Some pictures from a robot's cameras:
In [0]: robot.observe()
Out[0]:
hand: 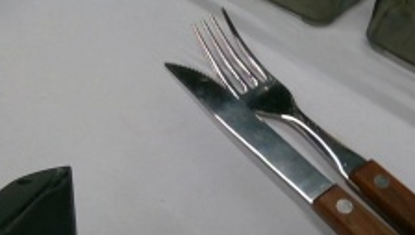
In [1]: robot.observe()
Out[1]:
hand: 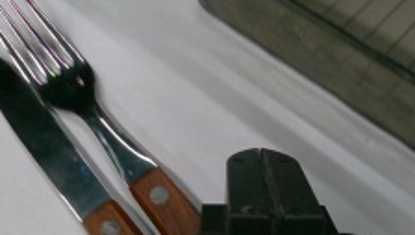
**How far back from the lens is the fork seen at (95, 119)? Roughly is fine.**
154 millimeters.

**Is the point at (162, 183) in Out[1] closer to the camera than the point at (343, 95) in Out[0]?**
Yes.

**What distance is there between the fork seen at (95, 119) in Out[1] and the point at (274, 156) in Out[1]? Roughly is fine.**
83 millimeters.

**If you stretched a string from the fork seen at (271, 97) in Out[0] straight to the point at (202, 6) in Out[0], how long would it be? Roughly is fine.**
85 millimeters.

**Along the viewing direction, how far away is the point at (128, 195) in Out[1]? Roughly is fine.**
138 millimeters.

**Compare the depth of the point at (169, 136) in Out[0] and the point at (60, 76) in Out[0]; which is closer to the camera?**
The point at (169, 136) in Out[0].

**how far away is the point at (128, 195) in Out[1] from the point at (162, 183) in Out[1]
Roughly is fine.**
15 millimeters.

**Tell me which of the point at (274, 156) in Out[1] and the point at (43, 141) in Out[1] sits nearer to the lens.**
The point at (274, 156) in Out[1].

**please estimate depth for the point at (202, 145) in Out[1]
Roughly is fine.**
147 millimeters.

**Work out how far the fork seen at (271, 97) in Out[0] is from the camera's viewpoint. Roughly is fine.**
189 millimeters.

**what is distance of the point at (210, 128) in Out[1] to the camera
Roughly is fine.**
150 millimeters.

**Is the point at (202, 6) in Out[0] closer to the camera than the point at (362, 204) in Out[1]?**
No.

